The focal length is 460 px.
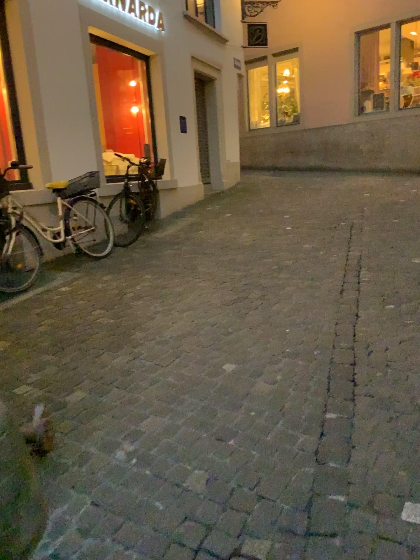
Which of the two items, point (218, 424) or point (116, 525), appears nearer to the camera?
point (116, 525)

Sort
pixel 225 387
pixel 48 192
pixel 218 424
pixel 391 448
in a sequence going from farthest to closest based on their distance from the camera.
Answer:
1. pixel 48 192
2. pixel 225 387
3. pixel 218 424
4. pixel 391 448

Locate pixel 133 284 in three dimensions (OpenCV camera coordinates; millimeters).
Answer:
(-693, 97, 4254)

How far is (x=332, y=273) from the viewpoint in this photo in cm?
426

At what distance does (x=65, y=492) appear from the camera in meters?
1.85

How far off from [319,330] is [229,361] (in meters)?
0.72

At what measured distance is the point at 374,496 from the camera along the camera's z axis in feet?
5.70

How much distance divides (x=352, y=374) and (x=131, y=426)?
124cm

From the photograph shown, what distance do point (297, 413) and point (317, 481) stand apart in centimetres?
46

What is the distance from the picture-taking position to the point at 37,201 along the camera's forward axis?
4.68 m

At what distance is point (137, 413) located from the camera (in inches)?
92.1

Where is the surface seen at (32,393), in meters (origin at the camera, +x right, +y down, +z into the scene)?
(-0.96, 0.65, 2.53)

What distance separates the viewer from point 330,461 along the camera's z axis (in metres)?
1.95

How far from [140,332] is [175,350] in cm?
39

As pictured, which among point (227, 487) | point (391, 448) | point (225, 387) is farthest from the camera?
point (225, 387)

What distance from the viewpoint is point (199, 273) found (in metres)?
4.45

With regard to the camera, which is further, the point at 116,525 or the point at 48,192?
the point at 48,192

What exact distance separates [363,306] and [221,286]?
1.22 metres

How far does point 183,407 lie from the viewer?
7.80ft

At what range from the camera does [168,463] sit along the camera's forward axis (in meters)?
1.99

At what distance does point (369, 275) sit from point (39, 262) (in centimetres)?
325

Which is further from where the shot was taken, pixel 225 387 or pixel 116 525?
pixel 225 387

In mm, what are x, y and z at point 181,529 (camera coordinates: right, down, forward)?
(-98, 911, 1654)
